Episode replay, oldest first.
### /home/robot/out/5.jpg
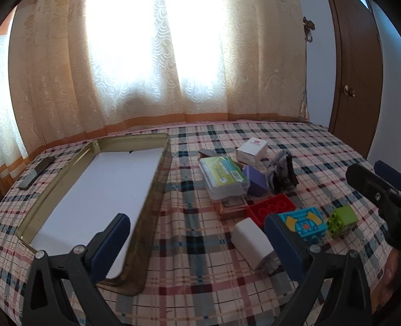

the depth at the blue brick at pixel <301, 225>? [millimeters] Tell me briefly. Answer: Somewhere near 149mm.
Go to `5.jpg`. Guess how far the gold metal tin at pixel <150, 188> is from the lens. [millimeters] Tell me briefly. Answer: Close to 182mm.
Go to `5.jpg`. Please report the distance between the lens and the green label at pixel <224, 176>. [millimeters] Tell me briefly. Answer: About 210mm.
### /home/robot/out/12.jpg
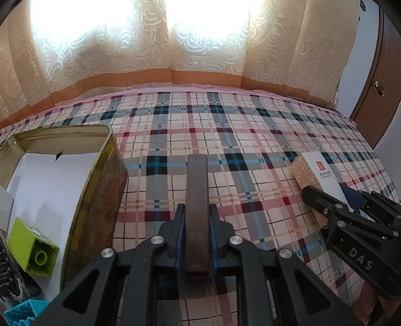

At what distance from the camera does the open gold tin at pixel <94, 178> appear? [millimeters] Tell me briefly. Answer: Its depth is about 83mm.
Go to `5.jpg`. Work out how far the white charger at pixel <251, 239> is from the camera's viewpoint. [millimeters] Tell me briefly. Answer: Somewhere near 138mm.
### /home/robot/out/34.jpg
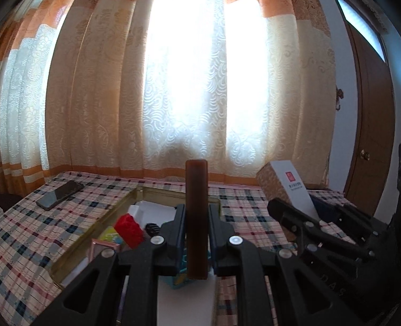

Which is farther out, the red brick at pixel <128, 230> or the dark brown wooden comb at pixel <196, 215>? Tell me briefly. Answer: The red brick is deeper.
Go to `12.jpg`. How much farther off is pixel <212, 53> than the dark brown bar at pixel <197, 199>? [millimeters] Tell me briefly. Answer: It's 135mm deeper.
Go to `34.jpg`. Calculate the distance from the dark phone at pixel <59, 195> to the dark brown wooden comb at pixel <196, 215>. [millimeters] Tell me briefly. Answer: About 437mm.
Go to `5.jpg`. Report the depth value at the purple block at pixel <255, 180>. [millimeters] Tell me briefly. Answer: 228mm from the camera.
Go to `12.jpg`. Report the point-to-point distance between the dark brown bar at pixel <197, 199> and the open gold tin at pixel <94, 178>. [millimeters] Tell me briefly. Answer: Just about 70mm.
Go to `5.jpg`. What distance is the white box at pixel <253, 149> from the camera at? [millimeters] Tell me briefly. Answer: It's roughly 311mm from the lens.
